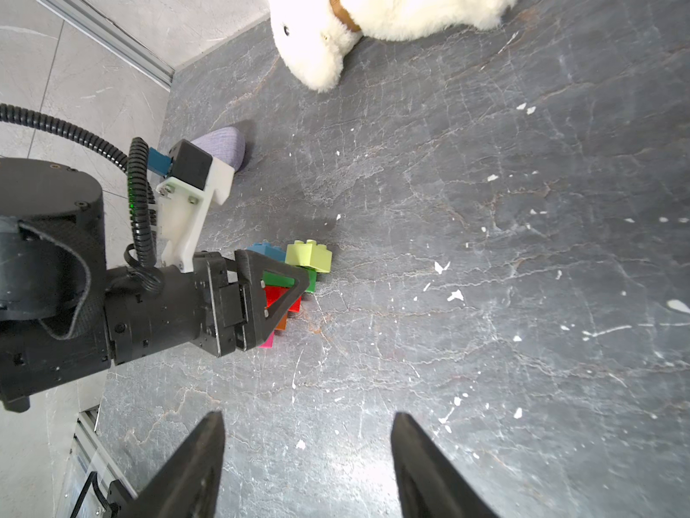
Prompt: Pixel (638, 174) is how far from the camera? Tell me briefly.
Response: Estimated at 8.0 inches.

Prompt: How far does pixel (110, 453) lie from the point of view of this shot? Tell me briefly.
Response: Roughly 18.0 inches from the viewpoint.

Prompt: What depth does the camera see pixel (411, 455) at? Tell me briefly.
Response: I'd estimate 3.1 inches.

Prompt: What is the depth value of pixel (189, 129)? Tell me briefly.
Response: Depth: 19.9 inches.

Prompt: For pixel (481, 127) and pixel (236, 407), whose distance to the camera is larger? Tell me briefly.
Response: I think pixel (236, 407).

